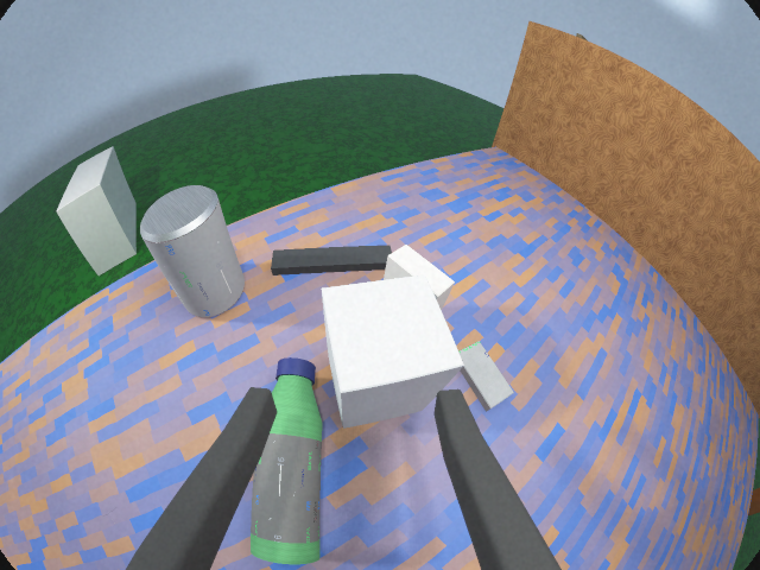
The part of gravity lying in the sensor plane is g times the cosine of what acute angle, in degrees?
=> 51 deg
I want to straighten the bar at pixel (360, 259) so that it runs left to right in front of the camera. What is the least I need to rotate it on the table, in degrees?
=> 9 deg
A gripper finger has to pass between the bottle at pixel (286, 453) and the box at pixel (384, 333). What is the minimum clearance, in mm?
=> 12 millimeters
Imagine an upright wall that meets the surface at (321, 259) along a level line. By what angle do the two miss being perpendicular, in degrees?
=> 1 deg
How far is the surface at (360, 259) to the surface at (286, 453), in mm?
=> 206 millimeters
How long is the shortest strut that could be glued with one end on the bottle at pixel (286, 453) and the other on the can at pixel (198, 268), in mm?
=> 90 millimeters
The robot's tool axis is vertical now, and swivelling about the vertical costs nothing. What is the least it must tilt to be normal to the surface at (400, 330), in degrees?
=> 0 deg
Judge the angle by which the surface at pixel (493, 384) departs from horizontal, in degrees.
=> 0 deg
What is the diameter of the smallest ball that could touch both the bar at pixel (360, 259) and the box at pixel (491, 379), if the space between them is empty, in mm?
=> 117 millimeters
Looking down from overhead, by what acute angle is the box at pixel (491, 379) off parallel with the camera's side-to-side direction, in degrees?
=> 64 deg
